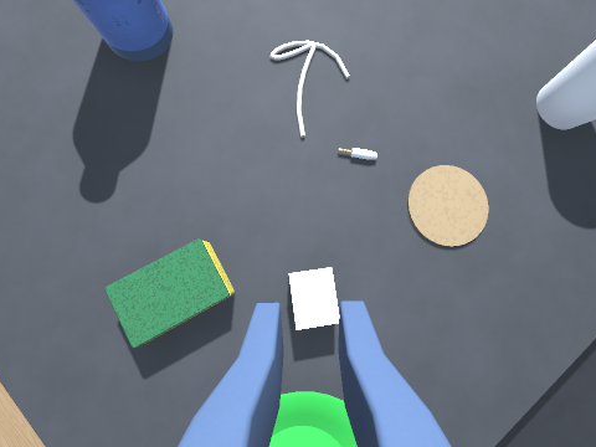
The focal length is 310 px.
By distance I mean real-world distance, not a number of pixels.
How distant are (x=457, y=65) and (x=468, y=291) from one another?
250 mm

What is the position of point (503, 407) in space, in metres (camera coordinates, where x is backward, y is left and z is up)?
(-0.289, -0.199, -0.177)

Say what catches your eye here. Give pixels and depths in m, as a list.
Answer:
- block (314, 298): 0.266 m
- coaster (447, 205): 0.313 m
- plug (360, 153): 0.313 m
- sponge (169, 292): 0.262 m

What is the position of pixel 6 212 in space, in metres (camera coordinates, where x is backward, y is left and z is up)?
(-0.301, 0.270, 0.010)

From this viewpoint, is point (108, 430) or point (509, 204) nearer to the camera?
point (108, 430)

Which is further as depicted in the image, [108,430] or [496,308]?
[496,308]

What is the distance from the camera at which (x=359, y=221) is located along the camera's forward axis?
31.1 centimetres

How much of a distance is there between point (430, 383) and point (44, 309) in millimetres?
362

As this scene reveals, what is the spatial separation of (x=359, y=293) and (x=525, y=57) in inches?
13.16

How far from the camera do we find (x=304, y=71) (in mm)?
329

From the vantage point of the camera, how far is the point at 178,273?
26.5 cm

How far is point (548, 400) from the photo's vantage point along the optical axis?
52.1 cm

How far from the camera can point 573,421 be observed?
0.463 metres

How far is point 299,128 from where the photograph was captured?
320 mm

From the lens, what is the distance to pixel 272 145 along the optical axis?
32.0 cm

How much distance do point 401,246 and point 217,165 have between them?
0.664 feet

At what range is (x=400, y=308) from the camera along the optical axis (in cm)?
30.0
